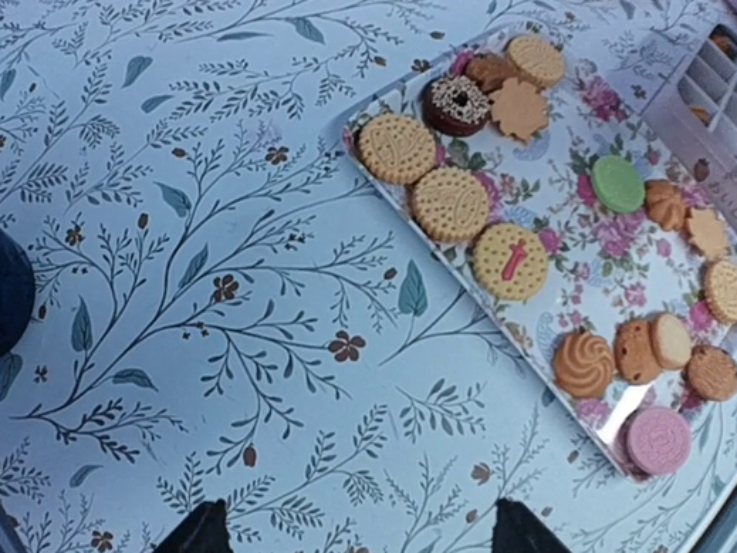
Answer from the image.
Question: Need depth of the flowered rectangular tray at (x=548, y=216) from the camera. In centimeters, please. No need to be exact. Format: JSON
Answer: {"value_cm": 30}

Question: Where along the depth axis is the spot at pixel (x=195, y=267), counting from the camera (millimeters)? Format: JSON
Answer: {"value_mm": 266}

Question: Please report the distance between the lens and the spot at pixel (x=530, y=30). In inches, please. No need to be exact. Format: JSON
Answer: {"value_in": 13}

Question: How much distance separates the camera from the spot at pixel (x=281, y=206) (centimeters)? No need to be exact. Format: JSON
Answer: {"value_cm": 28}

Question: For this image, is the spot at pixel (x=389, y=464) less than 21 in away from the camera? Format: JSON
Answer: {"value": true}

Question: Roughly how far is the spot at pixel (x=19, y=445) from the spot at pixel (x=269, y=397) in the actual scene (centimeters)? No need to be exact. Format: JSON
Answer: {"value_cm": 16}

